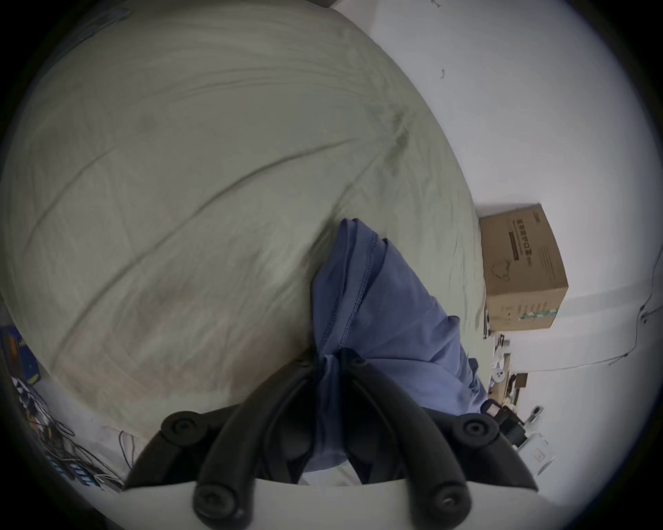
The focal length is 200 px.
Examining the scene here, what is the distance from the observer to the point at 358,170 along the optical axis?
0.533 ft

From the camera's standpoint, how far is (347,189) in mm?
150

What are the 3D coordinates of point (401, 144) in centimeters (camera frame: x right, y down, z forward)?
(10.4, -18.3, 24.7)

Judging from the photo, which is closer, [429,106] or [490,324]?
[429,106]

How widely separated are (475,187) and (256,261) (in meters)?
1.316

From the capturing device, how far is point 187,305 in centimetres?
7.0

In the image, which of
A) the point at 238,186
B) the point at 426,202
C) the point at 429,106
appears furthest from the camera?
the point at 429,106

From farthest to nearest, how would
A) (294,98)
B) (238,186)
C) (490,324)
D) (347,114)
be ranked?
(490,324) → (347,114) → (294,98) → (238,186)

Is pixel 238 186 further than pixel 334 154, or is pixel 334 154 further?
pixel 334 154

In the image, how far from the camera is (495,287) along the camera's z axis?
0.773 m

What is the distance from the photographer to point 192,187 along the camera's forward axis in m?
0.073

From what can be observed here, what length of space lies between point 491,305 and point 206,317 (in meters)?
1.196

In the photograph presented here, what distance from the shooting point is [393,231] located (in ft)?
0.615

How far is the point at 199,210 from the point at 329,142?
0.117 metres

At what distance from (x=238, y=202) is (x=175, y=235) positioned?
36mm

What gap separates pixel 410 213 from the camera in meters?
0.223

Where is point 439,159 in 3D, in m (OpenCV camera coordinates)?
(0.293, -0.291, 0.431)

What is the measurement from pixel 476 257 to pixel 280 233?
82.2 cm

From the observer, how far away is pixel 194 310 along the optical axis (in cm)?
7.2

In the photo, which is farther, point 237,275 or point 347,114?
point 347,114

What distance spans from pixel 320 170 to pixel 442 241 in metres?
0.266

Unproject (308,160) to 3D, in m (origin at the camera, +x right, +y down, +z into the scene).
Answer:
(-0.016, -0.074, 0.125)

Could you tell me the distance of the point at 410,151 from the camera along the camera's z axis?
0.271 meters
